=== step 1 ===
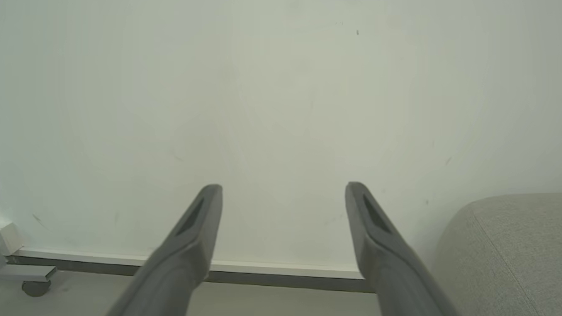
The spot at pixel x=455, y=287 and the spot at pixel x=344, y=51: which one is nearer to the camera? The spot at pixel x=455, y=287.
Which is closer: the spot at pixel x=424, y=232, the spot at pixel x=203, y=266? The spot at pixel x=203, y=266.
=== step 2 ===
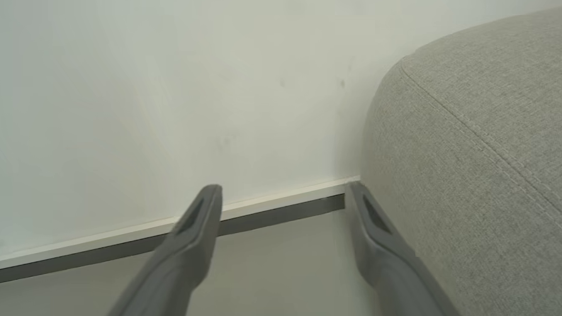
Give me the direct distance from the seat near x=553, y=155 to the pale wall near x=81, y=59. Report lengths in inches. 19.2 inches.
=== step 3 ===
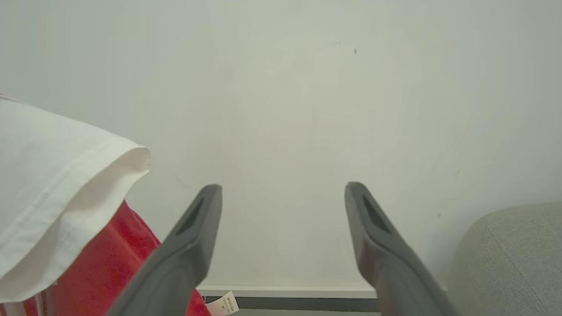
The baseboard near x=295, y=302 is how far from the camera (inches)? 29.1 inches.
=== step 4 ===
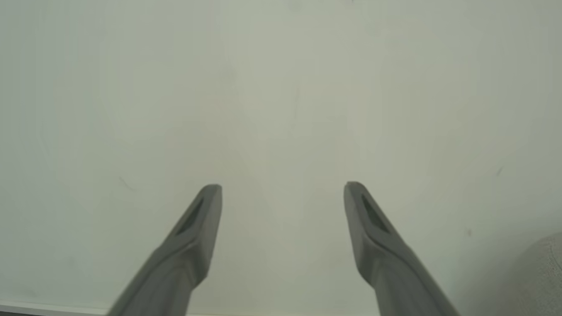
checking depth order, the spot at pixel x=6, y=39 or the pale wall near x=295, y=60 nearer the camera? The pale wall near x=295, y=60.
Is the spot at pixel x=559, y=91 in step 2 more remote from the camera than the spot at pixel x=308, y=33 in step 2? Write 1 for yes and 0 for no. 0
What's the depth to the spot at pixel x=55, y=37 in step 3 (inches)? 25.8 inches.
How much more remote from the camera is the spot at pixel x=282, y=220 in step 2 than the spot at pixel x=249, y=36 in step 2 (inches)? 7.0 inches.
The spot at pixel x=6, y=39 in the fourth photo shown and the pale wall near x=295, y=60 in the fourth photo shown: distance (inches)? 18.4 inches.
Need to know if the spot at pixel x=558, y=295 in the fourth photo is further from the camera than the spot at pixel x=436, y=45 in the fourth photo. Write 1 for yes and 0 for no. 0
